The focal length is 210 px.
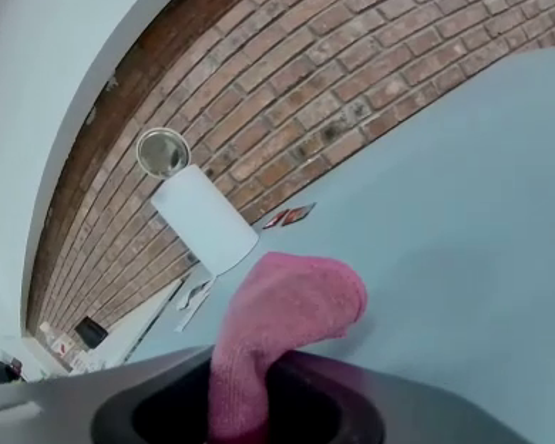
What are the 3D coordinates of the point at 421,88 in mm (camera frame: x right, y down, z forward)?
(383, -347, 478)

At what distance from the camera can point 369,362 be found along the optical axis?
105mm

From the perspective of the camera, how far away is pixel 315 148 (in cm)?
56.7

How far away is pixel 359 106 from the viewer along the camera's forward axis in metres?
0.516

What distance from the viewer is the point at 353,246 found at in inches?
8.56

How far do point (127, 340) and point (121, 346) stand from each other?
0.084 feet

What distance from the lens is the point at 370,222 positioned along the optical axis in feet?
0.769

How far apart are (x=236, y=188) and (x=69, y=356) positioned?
765mm

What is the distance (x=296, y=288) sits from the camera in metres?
0.096

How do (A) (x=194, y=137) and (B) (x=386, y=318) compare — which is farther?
(A) (x=194, y=137)

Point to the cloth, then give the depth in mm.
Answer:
[275, 312], 86 mm

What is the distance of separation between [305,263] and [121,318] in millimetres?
1327

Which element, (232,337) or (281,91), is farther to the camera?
(281,91)

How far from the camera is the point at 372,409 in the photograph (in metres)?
0.044

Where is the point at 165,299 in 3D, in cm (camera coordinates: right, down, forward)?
(-39.2, 27.4, 66.4)

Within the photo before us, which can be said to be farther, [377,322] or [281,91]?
[281,91]

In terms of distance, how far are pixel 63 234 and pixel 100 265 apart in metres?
0.293

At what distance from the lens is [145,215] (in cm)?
69.6
